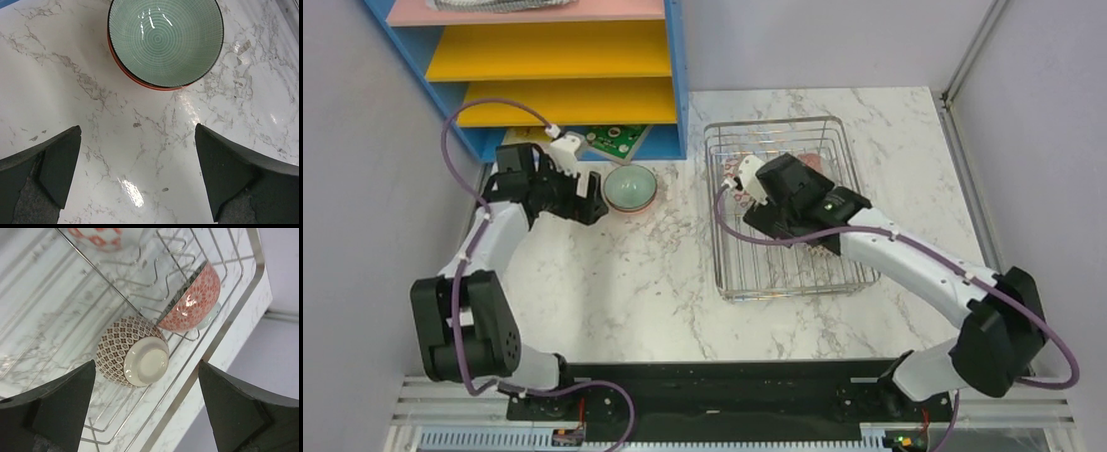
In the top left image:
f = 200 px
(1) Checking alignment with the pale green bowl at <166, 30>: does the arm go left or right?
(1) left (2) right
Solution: 2
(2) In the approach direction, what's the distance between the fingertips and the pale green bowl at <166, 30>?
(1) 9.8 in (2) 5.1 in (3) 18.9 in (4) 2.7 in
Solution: 2
